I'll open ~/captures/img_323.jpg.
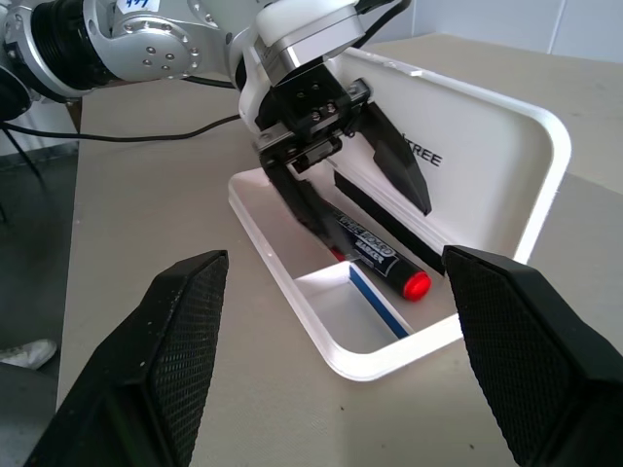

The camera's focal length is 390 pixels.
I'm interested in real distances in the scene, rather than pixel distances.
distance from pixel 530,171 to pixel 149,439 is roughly 185mm
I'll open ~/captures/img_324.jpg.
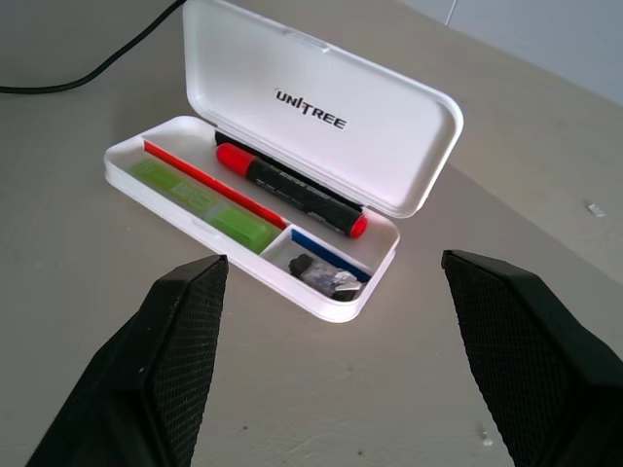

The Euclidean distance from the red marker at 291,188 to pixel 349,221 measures 46mm.
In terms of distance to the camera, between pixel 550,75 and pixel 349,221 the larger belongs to pixel 550,75.
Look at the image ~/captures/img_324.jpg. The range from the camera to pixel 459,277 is 96mm.
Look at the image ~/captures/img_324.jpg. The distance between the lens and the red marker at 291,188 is 258mm.
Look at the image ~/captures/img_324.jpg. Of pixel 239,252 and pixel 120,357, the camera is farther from pixel 239,252.
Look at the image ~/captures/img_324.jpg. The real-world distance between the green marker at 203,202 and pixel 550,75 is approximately 503mm.
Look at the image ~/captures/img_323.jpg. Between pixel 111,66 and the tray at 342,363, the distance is 249mm.
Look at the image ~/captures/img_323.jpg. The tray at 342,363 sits 193mm from the camera.
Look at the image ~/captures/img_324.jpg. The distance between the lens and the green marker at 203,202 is 237mm.
